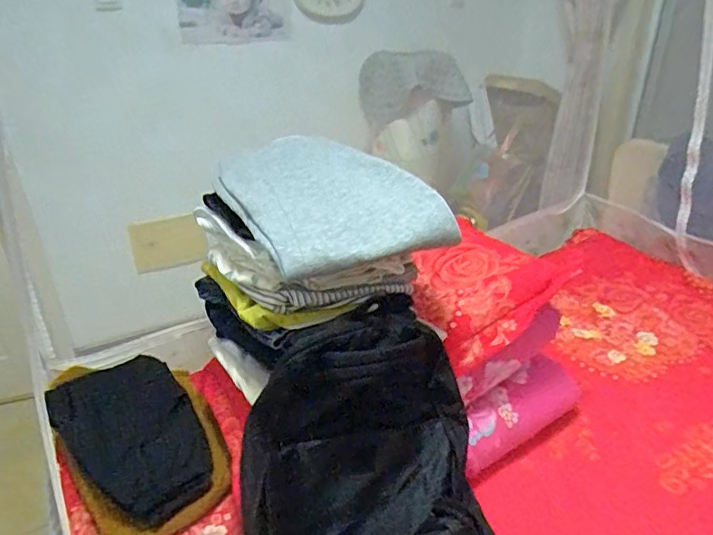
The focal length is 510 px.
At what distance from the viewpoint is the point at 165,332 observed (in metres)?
1.237

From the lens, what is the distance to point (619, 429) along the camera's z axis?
3.445 feet

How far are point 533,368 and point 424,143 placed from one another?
3.971 feet

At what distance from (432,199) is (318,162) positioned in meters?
0.241

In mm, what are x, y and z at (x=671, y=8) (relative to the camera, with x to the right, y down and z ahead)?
(1391, -1144, 2255)

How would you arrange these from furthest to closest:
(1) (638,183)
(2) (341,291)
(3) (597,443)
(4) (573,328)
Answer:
(1) (638,183)
(4) (573,328)
(3) (597,443)
(2) (341,291)

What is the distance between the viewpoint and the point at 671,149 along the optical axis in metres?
1.444

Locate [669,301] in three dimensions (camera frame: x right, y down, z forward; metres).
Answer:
(0.887, 0.096, 1.444)

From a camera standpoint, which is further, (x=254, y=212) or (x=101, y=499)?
(x=101, y=499)

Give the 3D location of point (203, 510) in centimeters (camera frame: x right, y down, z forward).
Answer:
(-26.0, 41.2, 86.7)

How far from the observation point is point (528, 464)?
98.2cm

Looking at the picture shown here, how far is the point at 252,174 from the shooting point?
35.70 inches

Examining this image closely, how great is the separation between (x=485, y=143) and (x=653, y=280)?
3.871 feet

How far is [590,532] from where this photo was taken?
34.34 inches

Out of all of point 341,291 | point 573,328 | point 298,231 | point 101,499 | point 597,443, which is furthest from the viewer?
point 573,328

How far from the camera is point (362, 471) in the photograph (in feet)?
2.408

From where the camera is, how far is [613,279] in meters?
1.542

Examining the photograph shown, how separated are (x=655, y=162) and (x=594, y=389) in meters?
0.838

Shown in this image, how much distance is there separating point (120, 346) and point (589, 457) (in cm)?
106.7

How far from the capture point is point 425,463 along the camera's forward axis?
0.758 metres

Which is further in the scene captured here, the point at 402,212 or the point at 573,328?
the point at 573,328

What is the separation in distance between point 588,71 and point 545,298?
5.717ft

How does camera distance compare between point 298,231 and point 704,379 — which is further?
point 704,379
